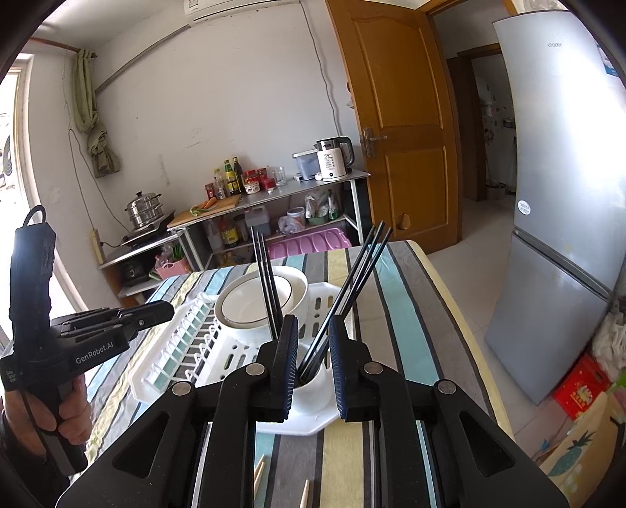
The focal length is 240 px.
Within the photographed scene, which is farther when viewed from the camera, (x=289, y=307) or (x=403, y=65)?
(x=403, y=65)

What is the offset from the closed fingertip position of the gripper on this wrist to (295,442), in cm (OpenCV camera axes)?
(-1.9, 17.2, 9.4)

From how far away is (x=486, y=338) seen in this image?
2.971 ft

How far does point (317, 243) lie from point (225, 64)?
1470 mm

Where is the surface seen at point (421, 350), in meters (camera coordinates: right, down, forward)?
(0.156, 0.125, 0.300)

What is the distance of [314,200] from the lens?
5.230ft

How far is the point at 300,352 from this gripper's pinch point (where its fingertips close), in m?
0.16

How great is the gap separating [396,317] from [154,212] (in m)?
1.54

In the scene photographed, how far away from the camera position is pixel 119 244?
4.708 feet

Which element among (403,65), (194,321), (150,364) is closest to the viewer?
(150,364)

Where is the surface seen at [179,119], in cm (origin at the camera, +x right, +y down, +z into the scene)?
(-93.3, -101.8, 130.8)

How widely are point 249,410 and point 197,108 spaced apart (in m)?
1.85

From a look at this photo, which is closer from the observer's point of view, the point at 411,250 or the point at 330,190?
the point at 411,250

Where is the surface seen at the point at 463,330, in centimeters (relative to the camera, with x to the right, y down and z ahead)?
(23.3, 10.3, 30.4)

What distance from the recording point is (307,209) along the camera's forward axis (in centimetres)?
162.0

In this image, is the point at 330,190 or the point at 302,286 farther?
the point at 330,190

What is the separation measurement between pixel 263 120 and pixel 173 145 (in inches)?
26.62

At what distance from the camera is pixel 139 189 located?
145.1 cm

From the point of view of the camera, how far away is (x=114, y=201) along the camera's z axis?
139.6cm

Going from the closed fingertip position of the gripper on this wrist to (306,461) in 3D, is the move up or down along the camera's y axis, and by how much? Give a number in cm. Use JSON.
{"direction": "down", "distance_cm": 18.4}

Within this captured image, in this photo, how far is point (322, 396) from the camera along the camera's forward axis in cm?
24.0

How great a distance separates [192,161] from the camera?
57.54 inches

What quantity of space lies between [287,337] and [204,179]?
5.696 ft

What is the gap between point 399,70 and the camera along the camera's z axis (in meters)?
1.08

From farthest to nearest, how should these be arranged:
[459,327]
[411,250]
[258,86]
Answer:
[258,86]
[411,250]
[459,327]

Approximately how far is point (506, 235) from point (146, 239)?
2899mm

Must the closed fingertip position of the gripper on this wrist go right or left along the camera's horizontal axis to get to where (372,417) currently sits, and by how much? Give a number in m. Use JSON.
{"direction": "right", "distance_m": 0.019}
